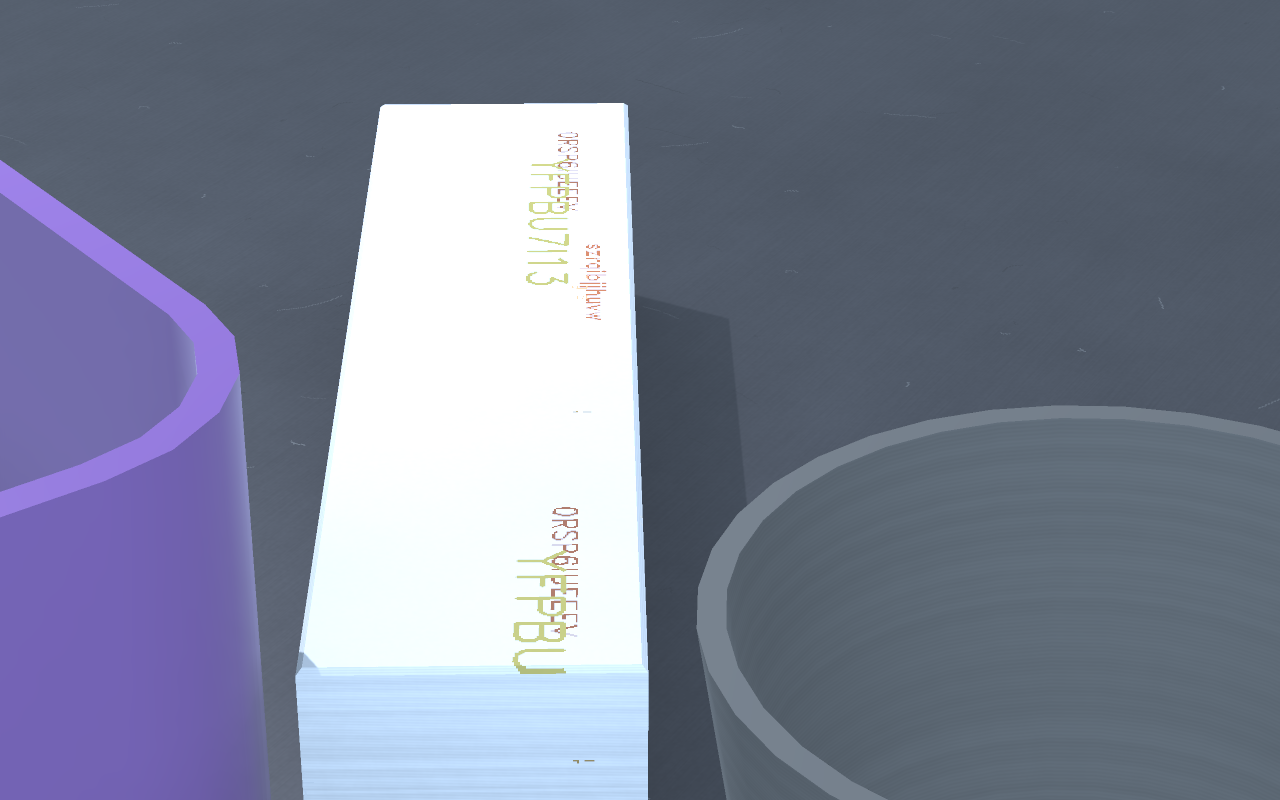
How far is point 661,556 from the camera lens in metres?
0.472

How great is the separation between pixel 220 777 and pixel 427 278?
0.123m

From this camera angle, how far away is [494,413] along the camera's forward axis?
0.434m

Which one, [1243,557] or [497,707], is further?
[497,707]

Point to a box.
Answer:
(484,473)

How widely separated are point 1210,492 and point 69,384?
0.160 meters

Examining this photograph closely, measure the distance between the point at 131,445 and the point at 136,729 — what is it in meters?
0.036

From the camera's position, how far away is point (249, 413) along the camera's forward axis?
514 mm

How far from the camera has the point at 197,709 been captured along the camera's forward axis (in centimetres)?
36.2

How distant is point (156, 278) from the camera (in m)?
0.384

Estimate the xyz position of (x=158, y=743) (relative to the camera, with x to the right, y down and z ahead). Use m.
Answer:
(-0.058, 0.042, 0.359)

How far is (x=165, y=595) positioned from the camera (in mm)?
351

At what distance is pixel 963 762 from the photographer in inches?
13.74

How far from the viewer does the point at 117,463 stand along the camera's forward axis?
342 mm

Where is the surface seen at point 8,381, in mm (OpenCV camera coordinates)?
(-91, -3, 425)

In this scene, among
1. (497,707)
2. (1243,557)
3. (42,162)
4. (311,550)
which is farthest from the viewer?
(42,162)

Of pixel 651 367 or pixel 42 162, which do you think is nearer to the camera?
pixel 651 367
